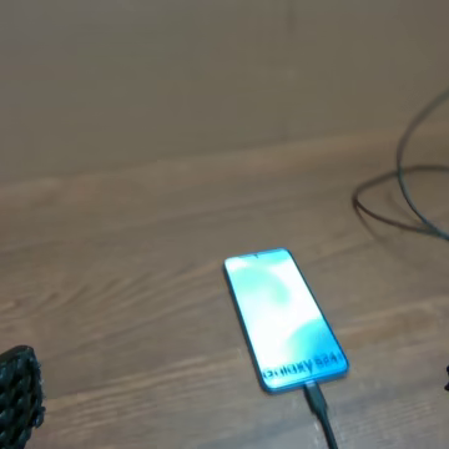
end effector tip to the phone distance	0.267 m
